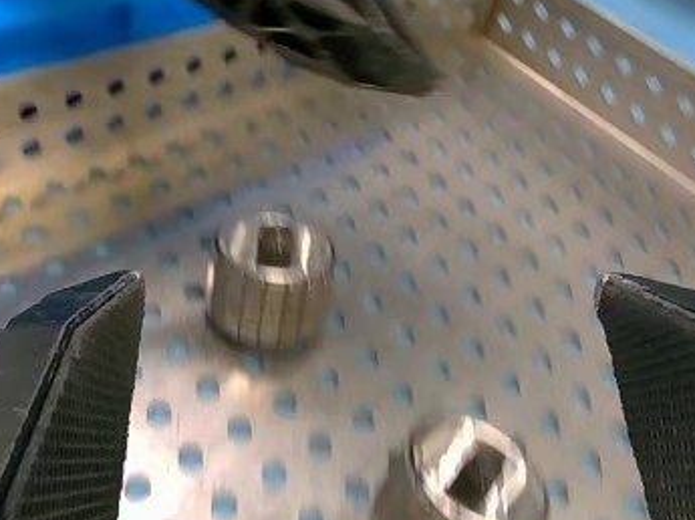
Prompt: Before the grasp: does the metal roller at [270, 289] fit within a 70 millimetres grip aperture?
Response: yes

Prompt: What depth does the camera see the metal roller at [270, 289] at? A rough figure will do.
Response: 21 centimetres

